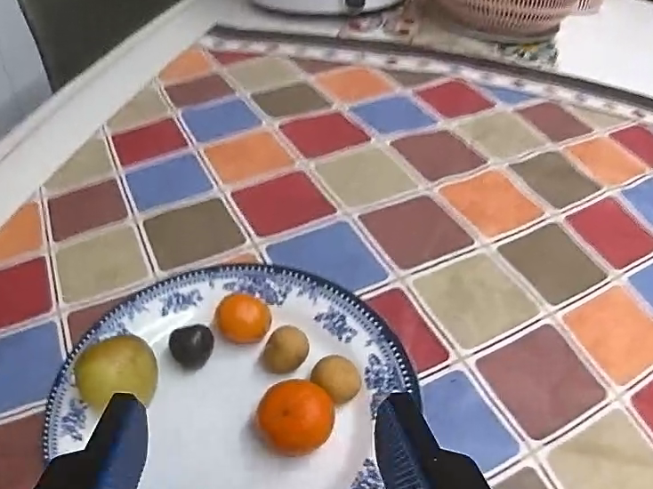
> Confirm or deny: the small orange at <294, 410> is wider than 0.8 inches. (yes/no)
Yes.
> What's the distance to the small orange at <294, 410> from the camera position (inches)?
10.7
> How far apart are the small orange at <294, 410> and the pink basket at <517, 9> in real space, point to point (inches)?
21.7
